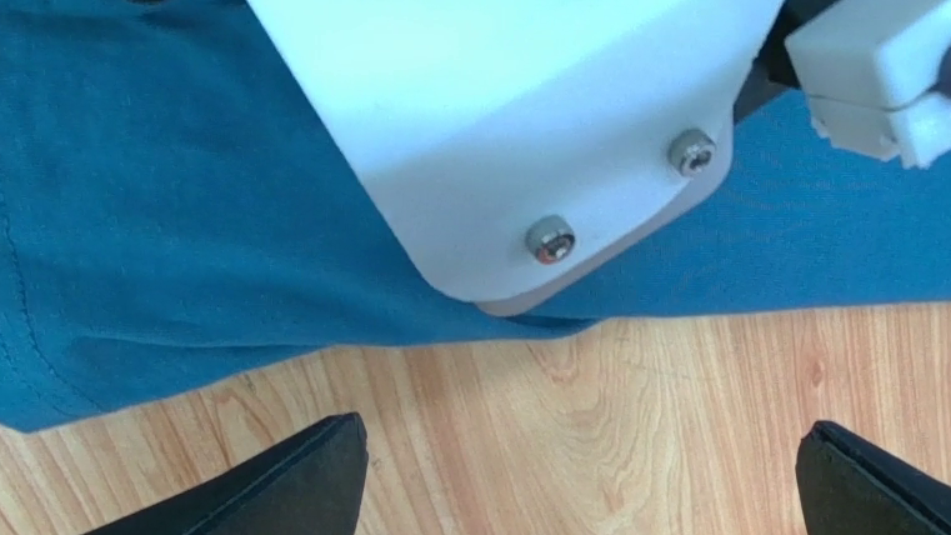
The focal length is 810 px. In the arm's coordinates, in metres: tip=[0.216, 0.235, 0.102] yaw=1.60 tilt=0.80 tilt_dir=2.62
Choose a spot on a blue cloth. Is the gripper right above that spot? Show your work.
Blue cloth: pixel (124, 241)
Spot straight below the gripper: (443, 345)
Error right in the picture ≈ -0.073 m
Error up in the picture ≈ 0.032 m
Picture right, in the arm's axes = (cos(yaw), sin(yaw)) = (cos(1.60), sin(1.60)) = (-0.029, 1.000)
Picture up, in the arm's axes = (-sin(yaw), cos(yaw)) = (-1.000, -0.029)
Move = error right × picture right + error up × picture up = -0.073 × (-0.029, 1.000) + 0.032 × (-1.000, -0.029) = (-0.030, -0.074) m
Goal = tip + move = (0.216, 0.235) + (-0.030, -0.074) = (0.186, 0.161) m
Distance to move = √((-0.030)² + (-0.074)²) = 0.080 m
Lined up (within 0.02 m)? 0.080 ≥ 0.02, so no
